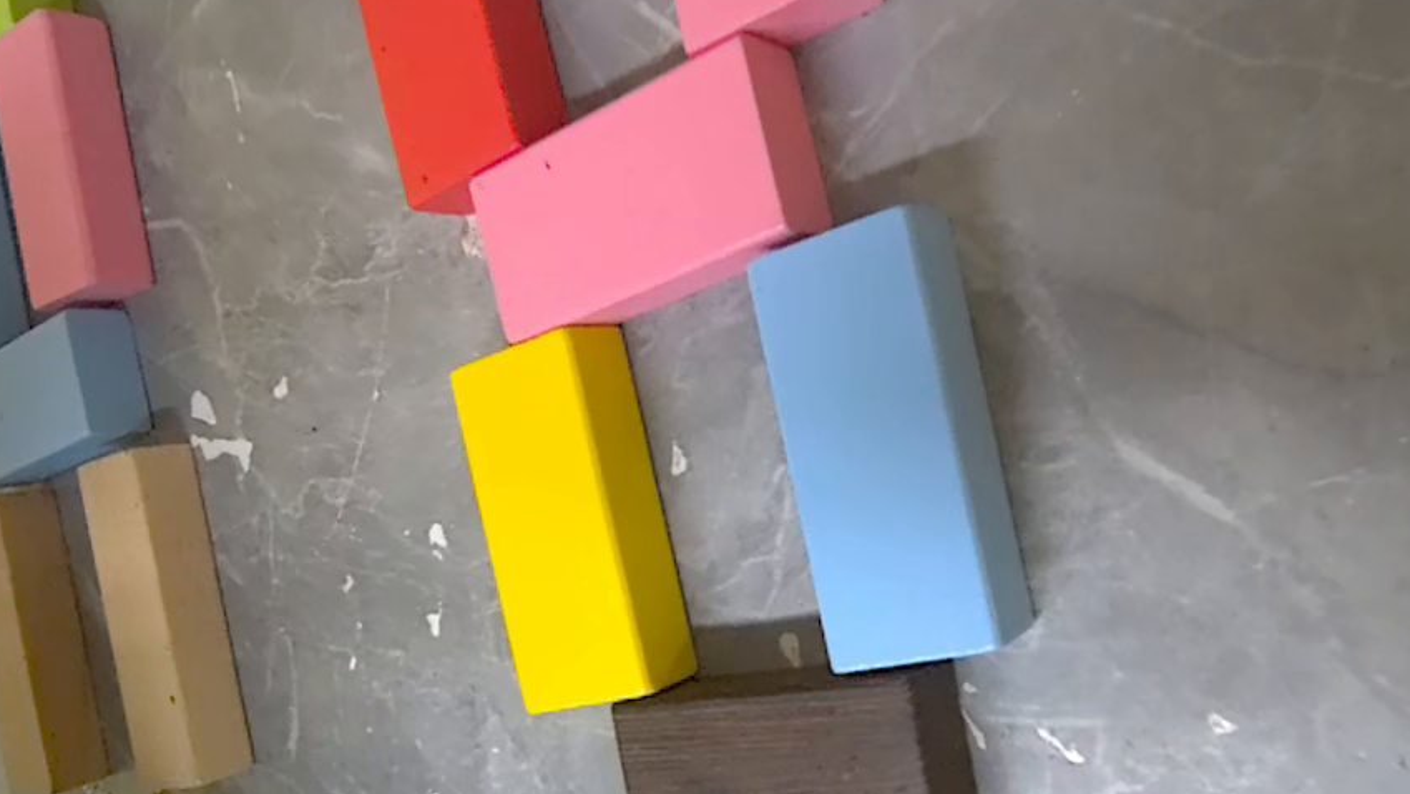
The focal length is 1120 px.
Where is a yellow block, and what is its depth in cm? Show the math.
Pixel: (548, 411)
Opposite edges: (487, 538), (659, 499)
Size in the image = √((659 − 487)² + (538 − 499)²) = 176 px
True size ≈ 3.2 cm
Distance = focal length × true size ÷ size in the image = 1120 × 3.2 ÷ 176 = 20.4 cm
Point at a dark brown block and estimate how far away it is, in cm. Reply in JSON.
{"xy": [793, 778], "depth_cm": 17.6}
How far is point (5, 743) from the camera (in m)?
0.303
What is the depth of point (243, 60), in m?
0.244
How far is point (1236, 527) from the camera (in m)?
0.154
